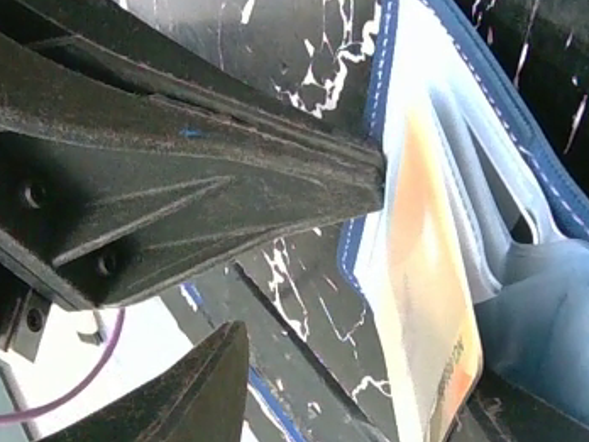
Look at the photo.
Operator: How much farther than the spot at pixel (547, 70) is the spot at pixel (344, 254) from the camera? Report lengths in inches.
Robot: ~3.4 inches
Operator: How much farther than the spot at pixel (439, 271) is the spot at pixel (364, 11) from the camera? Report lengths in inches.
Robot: ~1.0 inches
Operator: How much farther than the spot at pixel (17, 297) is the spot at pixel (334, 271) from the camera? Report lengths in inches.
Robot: ~2.1 inches
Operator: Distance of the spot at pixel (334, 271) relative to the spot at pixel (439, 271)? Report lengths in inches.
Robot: ~3.5 inches
